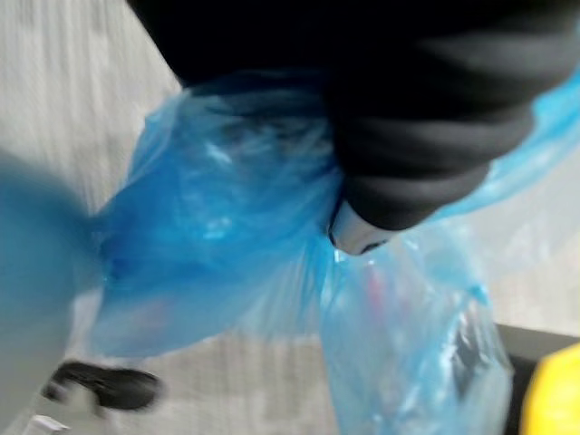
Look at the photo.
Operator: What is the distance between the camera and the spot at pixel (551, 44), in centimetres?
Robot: 4.1cm.
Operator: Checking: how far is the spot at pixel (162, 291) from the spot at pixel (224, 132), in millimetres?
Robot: Just about 76mm.
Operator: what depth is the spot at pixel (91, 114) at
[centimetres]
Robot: About 49.2cm.
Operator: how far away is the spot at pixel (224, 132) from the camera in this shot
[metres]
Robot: Roughly 0.082m from the viewpoint.
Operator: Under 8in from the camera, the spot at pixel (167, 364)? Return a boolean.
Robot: false
